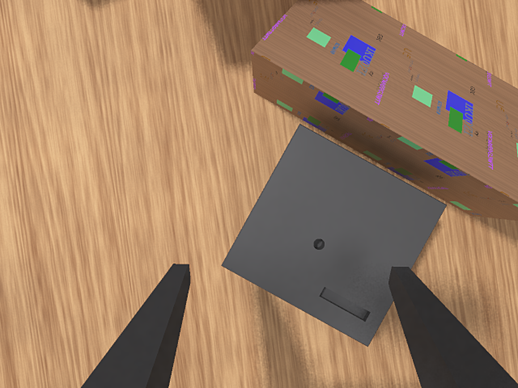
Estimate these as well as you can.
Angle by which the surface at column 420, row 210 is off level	0°
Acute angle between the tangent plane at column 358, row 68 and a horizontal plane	41°
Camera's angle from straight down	0°
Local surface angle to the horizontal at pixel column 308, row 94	90°
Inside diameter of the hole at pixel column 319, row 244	0.006 m
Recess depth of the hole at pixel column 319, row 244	0.009 m
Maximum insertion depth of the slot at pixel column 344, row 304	0.004 m
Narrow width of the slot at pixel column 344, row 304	0.005 m
